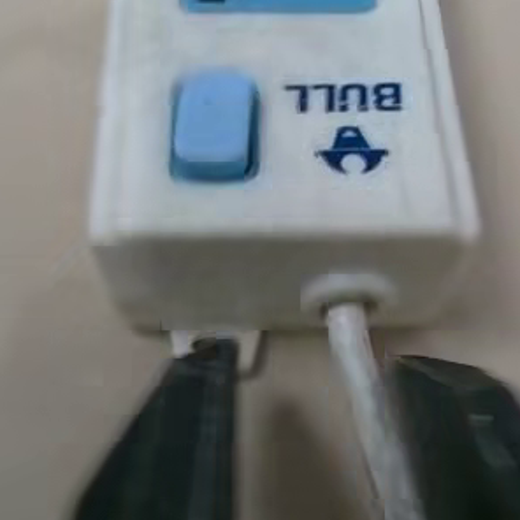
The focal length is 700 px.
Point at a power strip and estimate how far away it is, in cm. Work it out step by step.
Pixel: (281, 92)
Endpoints: (101, 107), (457, 107)
Size in pixels = 457 - 101 = 356 px
Actual size ≈ 5.8 cm
Distance = focal length * actual size / size in pixels = 700 * 5.8 / 356 = 11.4 cm
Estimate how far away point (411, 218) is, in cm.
10.4
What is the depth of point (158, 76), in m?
0.11
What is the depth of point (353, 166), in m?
0.10
